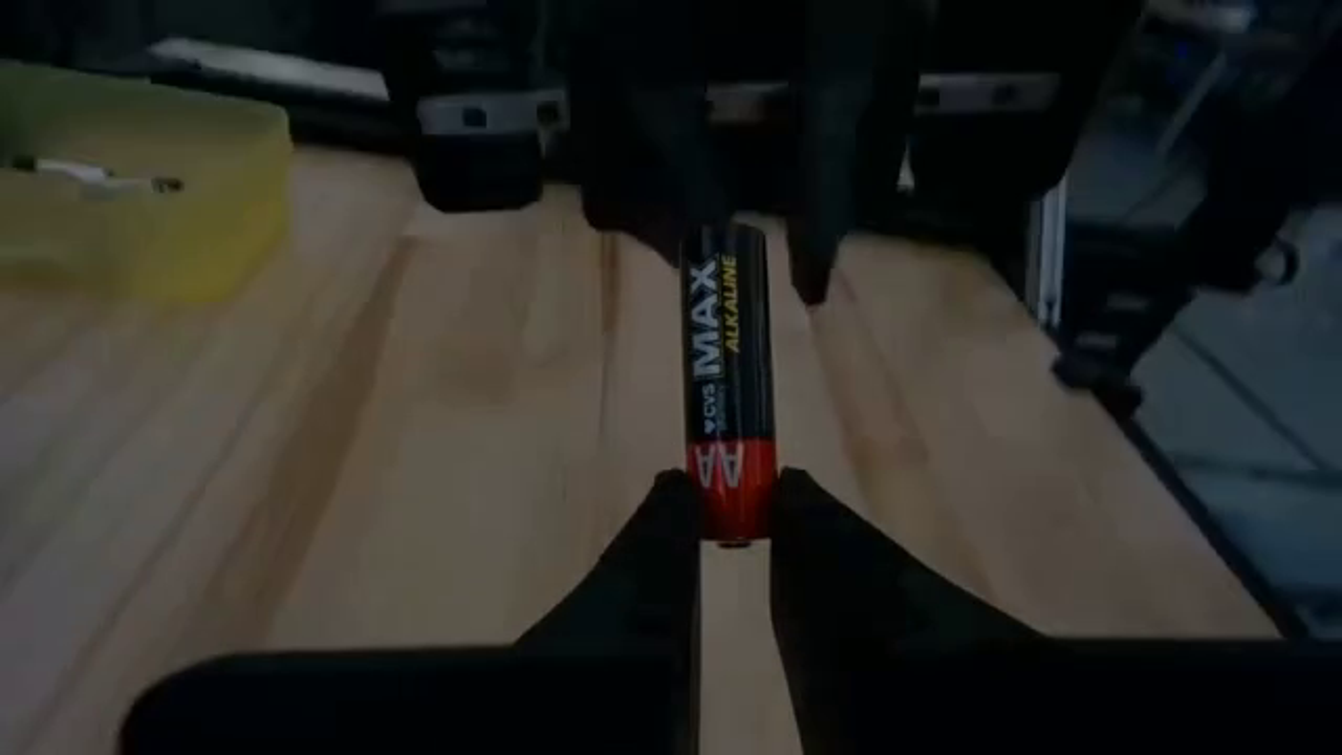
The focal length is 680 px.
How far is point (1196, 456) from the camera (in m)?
1.97
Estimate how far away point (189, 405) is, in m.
0.31
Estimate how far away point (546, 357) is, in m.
0.38
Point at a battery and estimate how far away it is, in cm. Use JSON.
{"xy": [724, 263], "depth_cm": 9.9}
